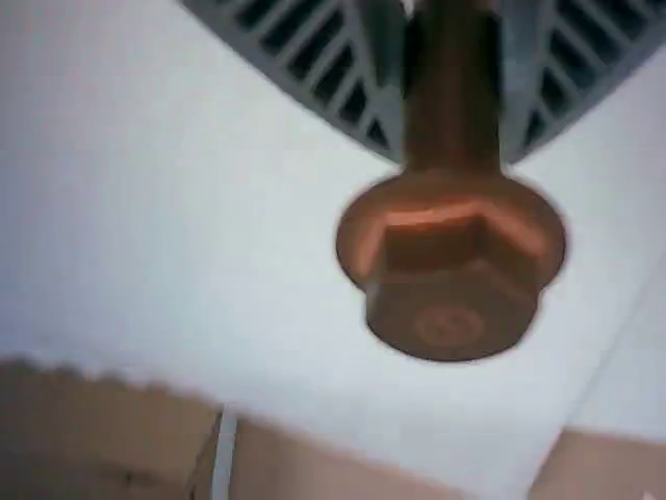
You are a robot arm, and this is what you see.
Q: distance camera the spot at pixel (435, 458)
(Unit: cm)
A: 25.0cm
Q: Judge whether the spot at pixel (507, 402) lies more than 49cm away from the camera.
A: no
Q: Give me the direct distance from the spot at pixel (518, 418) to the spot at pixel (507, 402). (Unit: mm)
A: 10mm
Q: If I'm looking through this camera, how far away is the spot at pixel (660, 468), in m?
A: 0.244m
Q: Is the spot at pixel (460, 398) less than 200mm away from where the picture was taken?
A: no
